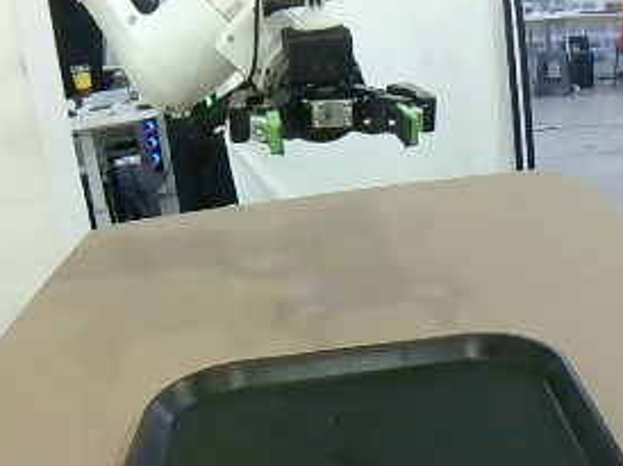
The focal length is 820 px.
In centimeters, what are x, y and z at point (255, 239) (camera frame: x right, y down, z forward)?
(-5.7, 0.7, 82.7)

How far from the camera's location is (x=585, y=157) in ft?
15.104

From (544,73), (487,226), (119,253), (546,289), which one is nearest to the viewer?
(546,289)

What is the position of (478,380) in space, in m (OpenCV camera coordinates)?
(0.106, 0.093, 0.498)

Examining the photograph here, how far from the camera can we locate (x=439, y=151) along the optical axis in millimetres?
2433

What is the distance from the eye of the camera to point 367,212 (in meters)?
0.870

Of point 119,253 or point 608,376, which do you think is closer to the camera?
point 608,376

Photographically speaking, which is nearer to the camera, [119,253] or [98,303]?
[98,303]

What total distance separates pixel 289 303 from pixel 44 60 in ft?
4.387

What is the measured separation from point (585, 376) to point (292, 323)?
0.769 feet

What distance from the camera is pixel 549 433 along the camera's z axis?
43.1 centimetres

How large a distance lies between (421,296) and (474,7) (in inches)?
74.03

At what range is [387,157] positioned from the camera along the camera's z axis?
95.85 inches

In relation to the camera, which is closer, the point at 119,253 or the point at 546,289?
the point at 546,289

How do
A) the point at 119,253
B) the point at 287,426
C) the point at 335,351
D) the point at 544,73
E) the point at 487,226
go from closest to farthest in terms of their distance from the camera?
the point at 287,426 → the point at 335,351 → the point at 487,226 → the point at 119,253 → the point at 544,73

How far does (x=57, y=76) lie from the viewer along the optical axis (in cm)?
183.7

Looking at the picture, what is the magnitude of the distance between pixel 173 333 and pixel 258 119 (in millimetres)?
182

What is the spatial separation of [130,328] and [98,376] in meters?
0.080

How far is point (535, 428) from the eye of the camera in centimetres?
43.5

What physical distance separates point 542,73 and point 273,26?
19.723ft

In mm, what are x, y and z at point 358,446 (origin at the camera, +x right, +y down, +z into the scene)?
(26, 120, 442)

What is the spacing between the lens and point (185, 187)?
2554 millimetres

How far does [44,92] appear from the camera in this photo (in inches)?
69.07
